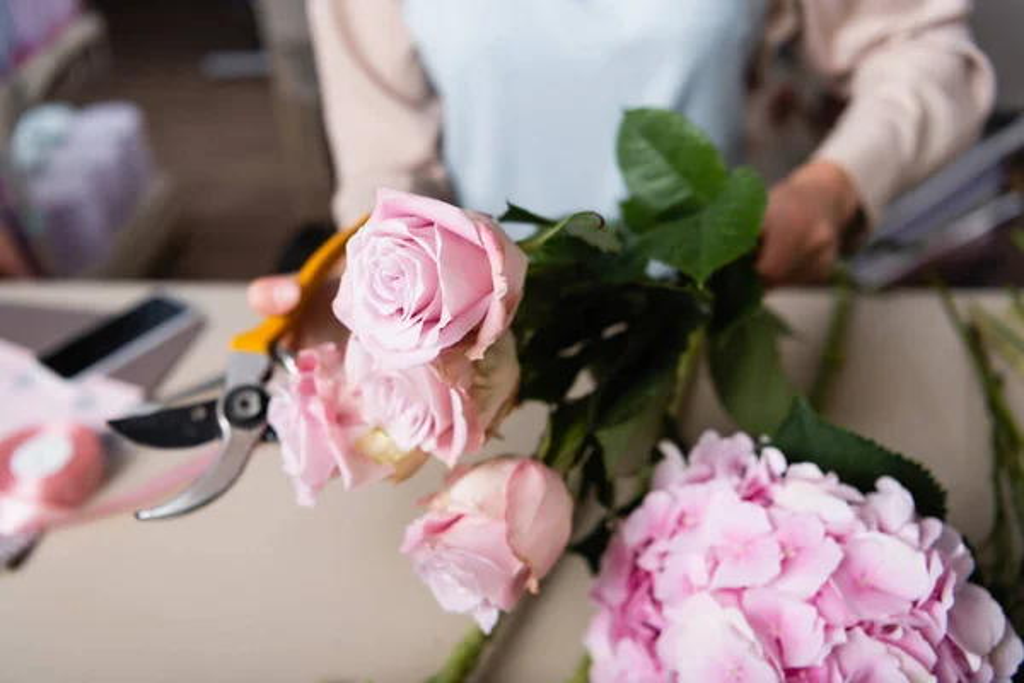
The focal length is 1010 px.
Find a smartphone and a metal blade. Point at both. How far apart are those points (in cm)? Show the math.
Smartphone: at (120, 338), depth ≈ 60.8 cm
Metal blade: at (176, 427), depth ≈ 41.2 cm
Gap across the image ≈ 10.6 cm
Depth gap = 60.8 - 41.2 = 19.6 cm
Distance = sqrt(gap across the image^2 + depth gap^2) = sqrt(10.6^2 + 19.6^2) = 22.3 cm
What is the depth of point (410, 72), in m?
0.681
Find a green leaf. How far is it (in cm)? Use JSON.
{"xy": [855, 458], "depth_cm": 34.9}
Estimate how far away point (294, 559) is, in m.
0.465
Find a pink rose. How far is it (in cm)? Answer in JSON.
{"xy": [429, 280], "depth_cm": 27.9}
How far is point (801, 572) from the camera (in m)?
0.321
